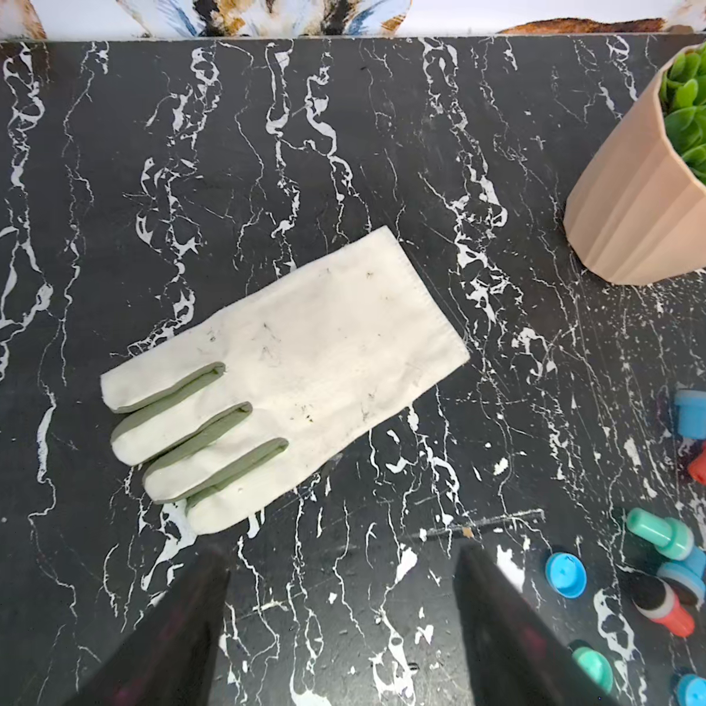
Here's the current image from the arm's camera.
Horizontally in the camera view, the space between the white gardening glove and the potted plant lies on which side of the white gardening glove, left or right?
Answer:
right
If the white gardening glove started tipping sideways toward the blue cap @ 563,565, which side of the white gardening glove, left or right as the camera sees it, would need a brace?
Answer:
right
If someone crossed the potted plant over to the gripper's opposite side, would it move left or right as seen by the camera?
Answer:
left
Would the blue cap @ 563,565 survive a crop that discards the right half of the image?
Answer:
no
